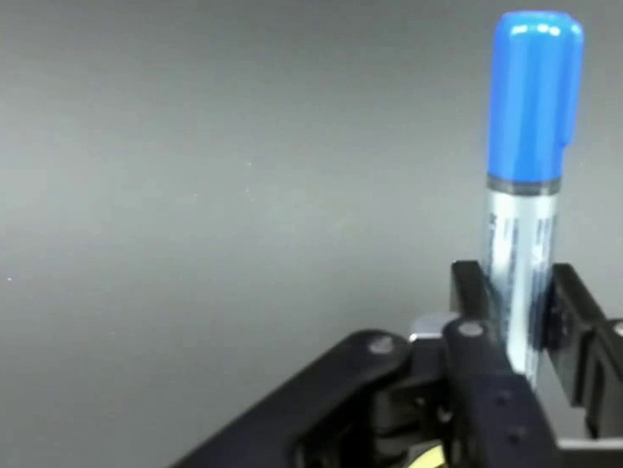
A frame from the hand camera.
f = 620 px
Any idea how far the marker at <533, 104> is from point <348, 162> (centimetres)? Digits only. 21.5
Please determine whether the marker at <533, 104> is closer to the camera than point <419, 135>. yes
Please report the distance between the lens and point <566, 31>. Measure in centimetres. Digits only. 12.6
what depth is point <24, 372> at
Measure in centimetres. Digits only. 35.0
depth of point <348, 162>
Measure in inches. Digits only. 13.6
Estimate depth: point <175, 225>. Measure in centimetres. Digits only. 35.3
